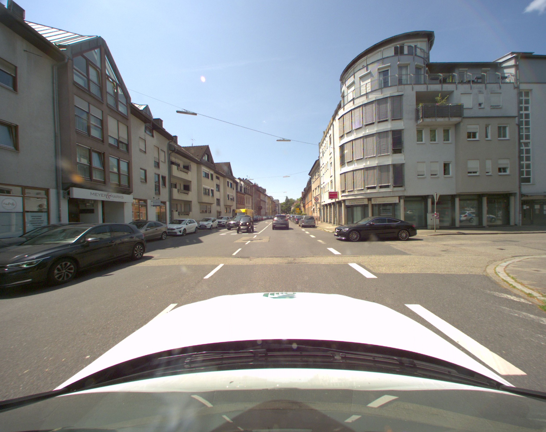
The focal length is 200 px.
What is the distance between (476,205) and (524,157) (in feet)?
17.5

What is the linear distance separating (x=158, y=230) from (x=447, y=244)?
56.7 ft

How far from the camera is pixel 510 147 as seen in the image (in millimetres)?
16448

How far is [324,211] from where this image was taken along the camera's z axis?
108 ft

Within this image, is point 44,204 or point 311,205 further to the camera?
point 311,205

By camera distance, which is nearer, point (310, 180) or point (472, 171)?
point (472, 171)

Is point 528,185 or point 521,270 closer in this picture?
point 521,270

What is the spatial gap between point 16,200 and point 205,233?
37.6ft

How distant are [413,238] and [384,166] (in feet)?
23.5

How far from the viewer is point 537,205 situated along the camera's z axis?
17.3 m

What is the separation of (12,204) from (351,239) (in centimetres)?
1675

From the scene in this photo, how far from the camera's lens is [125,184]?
1603 cm

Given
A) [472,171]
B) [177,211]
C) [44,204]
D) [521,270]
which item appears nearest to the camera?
[521,270]

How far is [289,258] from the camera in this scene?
7.32m

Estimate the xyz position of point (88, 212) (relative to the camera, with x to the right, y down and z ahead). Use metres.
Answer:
(-13.06, -0.13, 14.19)

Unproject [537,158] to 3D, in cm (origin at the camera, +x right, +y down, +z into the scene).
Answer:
(2166, -465, 1699)

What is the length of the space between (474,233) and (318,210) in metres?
23.8

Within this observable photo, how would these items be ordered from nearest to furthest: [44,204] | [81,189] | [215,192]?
[44,204], [81,189], [215,192]

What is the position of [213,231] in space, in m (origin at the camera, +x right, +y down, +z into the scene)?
(-6.94, 1.75, 22.27)

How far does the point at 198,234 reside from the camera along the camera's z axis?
18.8 m

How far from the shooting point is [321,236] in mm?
14174

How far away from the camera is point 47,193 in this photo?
11.1m

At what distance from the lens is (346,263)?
641 centimetres
